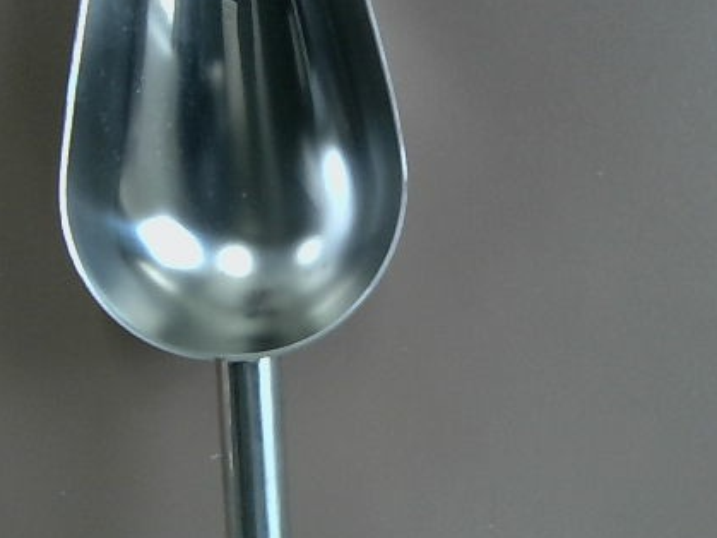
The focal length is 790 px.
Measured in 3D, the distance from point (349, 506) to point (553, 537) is 6.8 cm.
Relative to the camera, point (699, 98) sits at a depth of 23.2 cm.
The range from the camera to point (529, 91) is 23.3 cm.
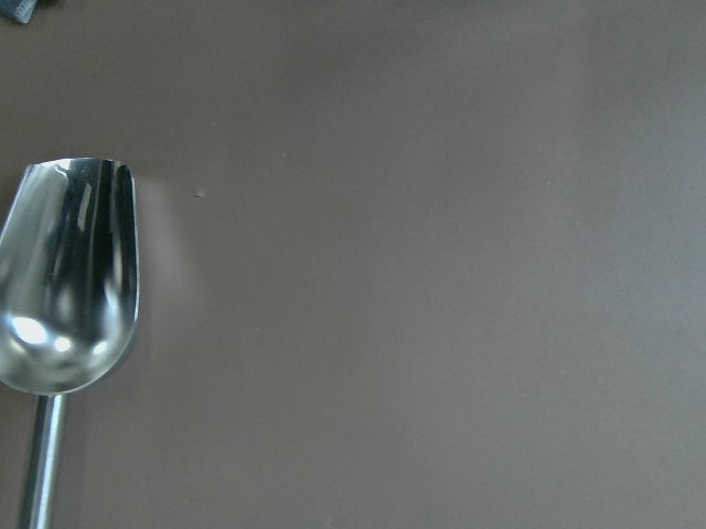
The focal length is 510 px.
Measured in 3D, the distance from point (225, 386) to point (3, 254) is 17.2 cm.
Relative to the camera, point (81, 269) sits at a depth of 33.6 cm.
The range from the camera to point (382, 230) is 33.3 cm.
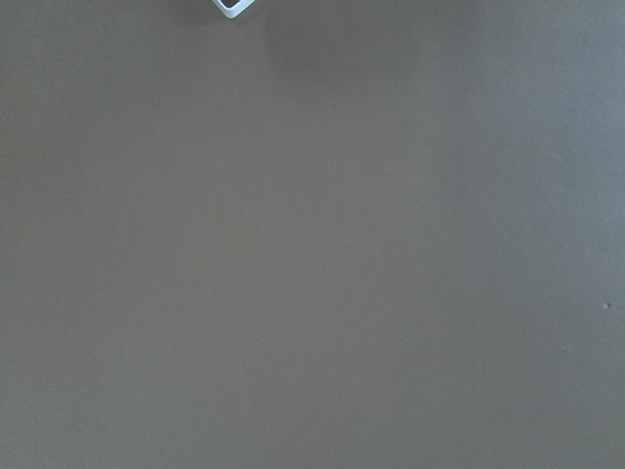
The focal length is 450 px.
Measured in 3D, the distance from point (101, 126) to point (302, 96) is 16.1 cm.
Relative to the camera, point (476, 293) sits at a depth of 38.2 cm.
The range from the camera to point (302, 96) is 36.9 cm.
